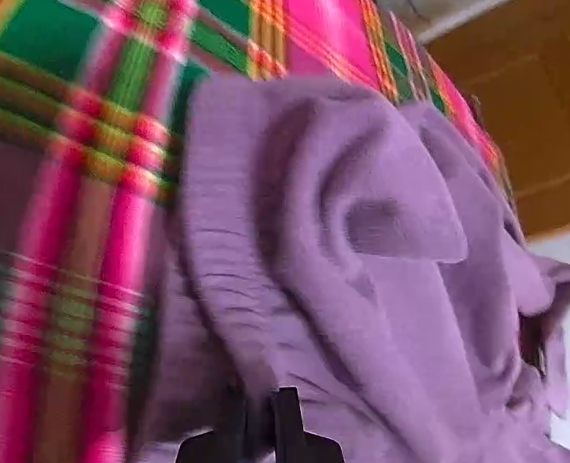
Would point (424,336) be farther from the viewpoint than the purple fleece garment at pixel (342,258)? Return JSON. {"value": true}
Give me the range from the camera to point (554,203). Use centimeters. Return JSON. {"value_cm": 106.5}
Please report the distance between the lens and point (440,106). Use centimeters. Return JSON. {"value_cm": 41.8}
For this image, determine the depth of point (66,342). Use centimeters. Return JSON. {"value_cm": 10.2}
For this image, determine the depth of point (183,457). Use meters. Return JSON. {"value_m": 0.085}
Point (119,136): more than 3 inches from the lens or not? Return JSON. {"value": true}
